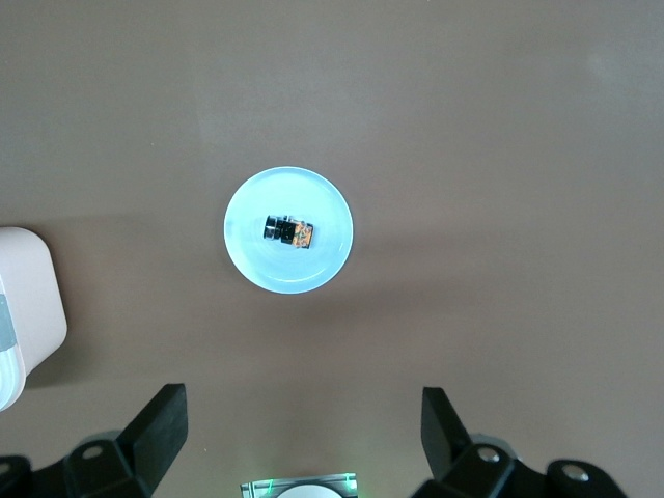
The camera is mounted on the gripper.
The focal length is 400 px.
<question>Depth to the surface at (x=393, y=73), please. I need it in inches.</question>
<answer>21.9 inches</answer>
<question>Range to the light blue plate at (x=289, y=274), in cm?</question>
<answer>60.8 centimetres</answer>
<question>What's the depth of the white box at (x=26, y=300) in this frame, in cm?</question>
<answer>50.7 centimetres</answer>
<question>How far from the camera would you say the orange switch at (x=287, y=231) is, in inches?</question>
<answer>22.4 inches</answer>
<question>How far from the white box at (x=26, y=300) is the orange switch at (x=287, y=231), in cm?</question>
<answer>34.5 centimetres</answer>
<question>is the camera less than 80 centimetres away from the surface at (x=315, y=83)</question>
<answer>Yes</answer>
